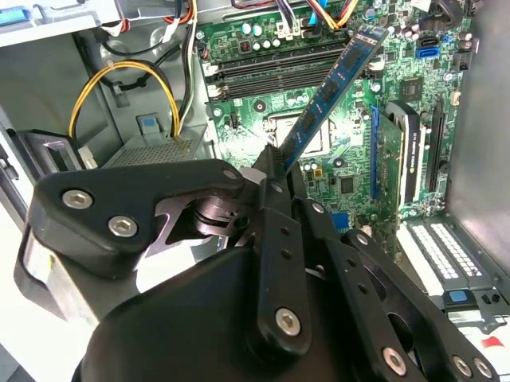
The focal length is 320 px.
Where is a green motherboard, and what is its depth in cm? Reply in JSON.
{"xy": [264, 67], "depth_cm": 29.0}
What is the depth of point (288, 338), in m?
0.062
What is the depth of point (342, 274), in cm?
8.9
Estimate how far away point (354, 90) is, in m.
0.305
